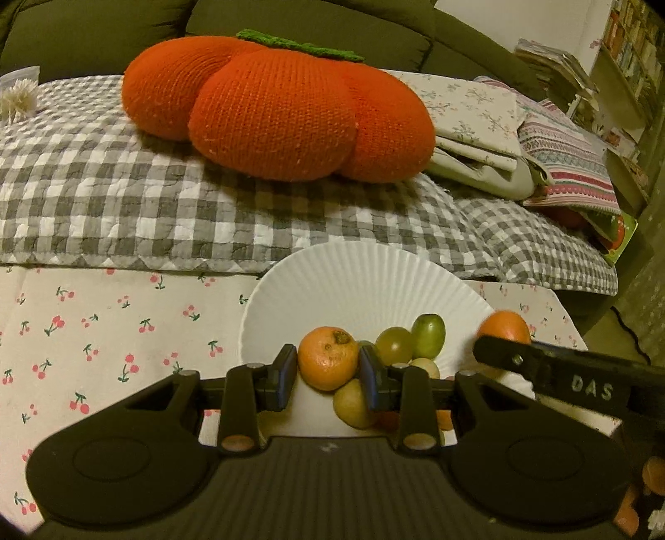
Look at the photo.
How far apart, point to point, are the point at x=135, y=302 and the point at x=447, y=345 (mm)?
236 millimeters.
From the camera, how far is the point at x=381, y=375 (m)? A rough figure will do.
0.11 meters.
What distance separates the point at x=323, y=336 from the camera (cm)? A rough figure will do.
16 centimeters.
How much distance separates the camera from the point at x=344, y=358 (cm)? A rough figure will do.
15 centimeters.
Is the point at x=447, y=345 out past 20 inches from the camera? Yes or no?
No.
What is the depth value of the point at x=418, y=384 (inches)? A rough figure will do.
4 inches.
